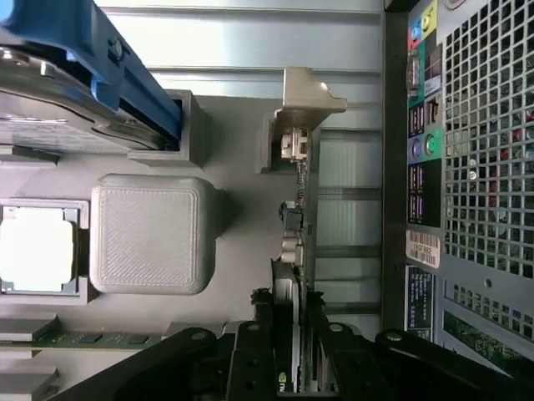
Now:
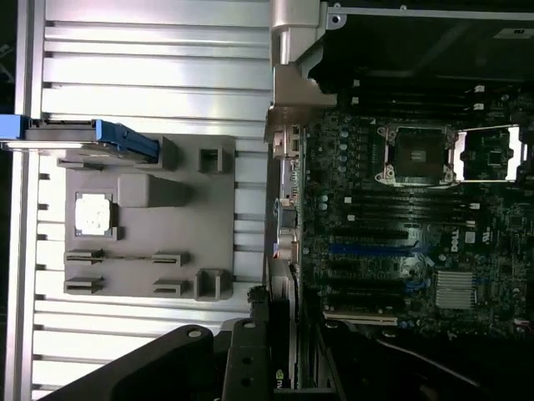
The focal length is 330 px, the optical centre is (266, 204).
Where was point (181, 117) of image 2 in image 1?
[217, 63]
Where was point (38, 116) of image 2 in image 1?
out of view
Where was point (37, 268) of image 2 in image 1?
out of view
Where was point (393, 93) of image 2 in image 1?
out of view
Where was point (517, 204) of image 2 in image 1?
out of view
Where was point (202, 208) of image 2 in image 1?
[258, 238]
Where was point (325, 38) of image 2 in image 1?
out of view
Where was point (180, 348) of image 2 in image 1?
on the gripper
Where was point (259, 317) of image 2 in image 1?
on the gripper
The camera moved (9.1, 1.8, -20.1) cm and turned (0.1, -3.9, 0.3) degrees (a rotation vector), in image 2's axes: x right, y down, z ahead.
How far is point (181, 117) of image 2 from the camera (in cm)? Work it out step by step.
Same point in image 1: (217, 63)
Lens distortion: small
With the camera's turn undone = (217, 63) rotated by (-0.1, 3.9, -0.3) degrees = (239, 65)
Disparity in x = 239 − 181 = 58 px
Pixels from centre = 239 − 266 = -27 px
Depth = (focal length × move right − pixels from centre × move ahead) / disparity = (330 × 9.1 − (-27) × (-20.1)) / 58 = (3003 − 542.7) / 58 = 2460.3 / 58 = 42.4 cm
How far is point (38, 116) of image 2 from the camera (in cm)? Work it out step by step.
Same point in image 1: out of view, so can't triangulate
Depth ≈ 43.3 cm
